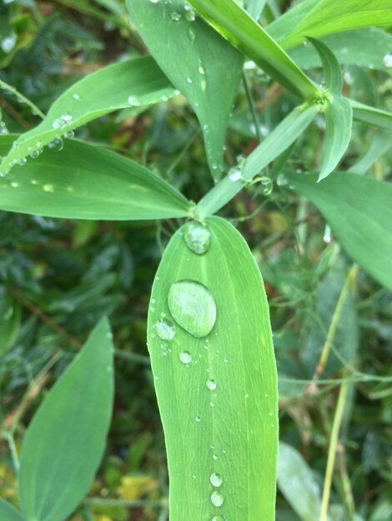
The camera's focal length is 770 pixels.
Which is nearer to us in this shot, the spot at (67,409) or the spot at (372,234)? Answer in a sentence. Comparing how far the spot at (67,409) and the spot at (372,234) are from the camera, the nearer is the spot at (372,234).
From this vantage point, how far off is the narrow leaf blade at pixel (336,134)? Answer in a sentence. The distance between the camera and the narrow leaf blade at pixel (336,134) comes out to 11.9cm.
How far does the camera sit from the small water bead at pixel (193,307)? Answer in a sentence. The small water bead at pixel (193,307) is at a depth of 11.6cm.
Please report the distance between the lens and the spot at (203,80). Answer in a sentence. The spot at (203,80) appears at a camera distance of 12.7cm.
